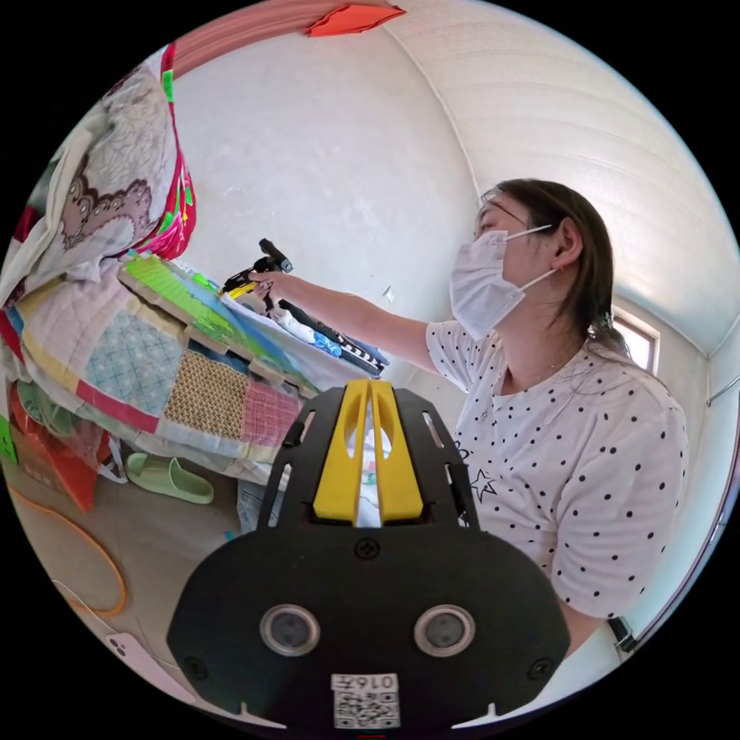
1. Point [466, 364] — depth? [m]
0.379 meters.
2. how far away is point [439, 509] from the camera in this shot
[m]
0.059 meters.
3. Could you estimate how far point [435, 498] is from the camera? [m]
0.063 meters.
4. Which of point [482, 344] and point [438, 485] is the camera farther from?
Point [482, 344].
